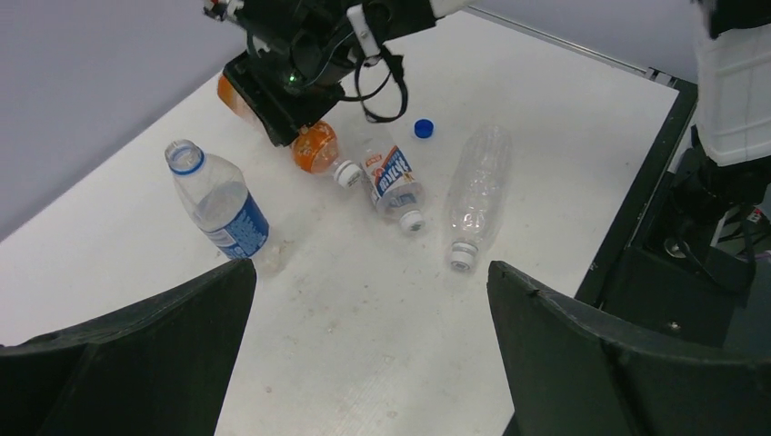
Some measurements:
Question: In the camera's view, which way would the orange bottle near x=319, y=159 need to slide to line up with the plain bottle near x=480, y=179: right or left?
Answer: right

Question: Which should a helper touch first if told to work through the objects from left to right in this photo, the orange bottle near x=319, y=159 or the plain bottle near x=480, y=179?
Answer: the orange bottle

